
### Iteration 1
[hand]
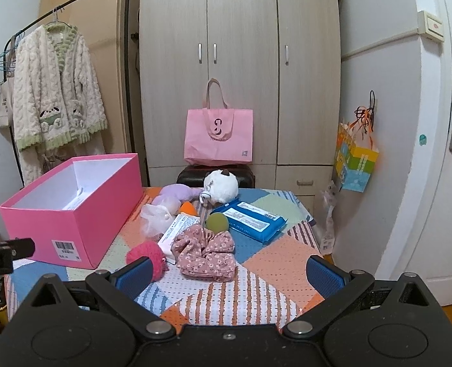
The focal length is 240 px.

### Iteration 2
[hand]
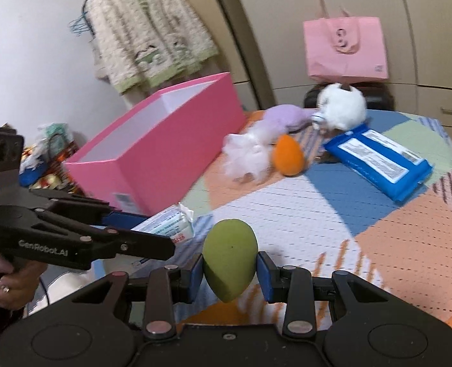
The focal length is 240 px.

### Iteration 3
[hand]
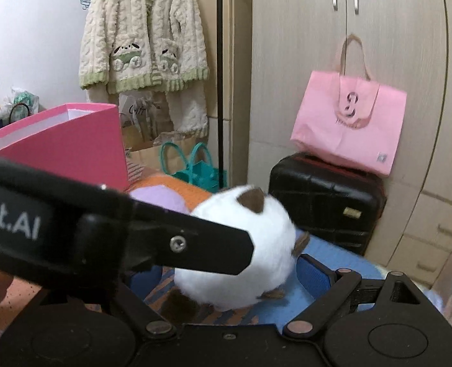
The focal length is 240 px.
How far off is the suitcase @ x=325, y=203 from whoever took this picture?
approx. 62.4 centimeters
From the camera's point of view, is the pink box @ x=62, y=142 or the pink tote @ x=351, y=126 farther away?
the pink tote
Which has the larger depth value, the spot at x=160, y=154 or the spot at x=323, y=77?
the spot at x=160, y=154
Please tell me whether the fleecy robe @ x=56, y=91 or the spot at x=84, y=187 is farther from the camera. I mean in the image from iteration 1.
the fleecy robe @ x=56, y=91
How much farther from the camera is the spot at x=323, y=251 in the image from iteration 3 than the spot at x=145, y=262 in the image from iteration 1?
8.0 centimeters
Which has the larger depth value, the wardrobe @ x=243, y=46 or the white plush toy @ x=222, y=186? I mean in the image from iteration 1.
the wardrobe
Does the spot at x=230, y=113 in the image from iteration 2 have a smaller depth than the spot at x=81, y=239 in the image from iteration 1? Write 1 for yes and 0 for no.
0
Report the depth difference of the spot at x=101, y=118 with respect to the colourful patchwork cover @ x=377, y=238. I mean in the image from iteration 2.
approx. 123.0 centimeters
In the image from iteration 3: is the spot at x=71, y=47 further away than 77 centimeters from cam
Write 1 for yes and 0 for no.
1
